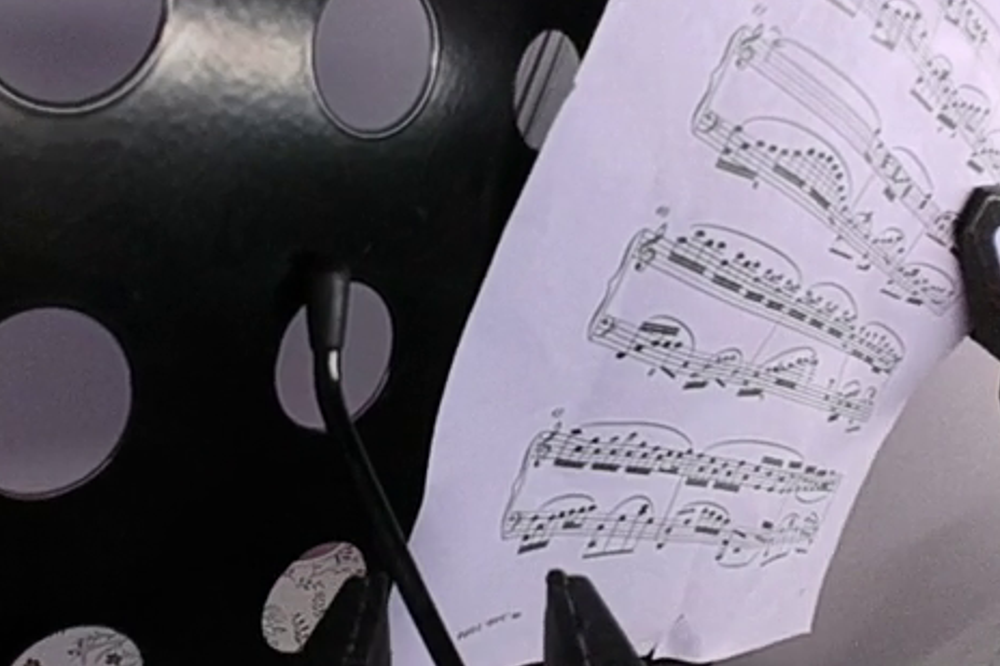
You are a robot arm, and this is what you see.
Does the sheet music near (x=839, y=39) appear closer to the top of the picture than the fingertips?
Yes.

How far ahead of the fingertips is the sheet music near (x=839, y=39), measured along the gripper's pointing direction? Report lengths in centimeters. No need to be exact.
8 cm.

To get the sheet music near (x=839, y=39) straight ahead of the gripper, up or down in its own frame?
Up.

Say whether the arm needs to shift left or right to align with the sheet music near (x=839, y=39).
Right.

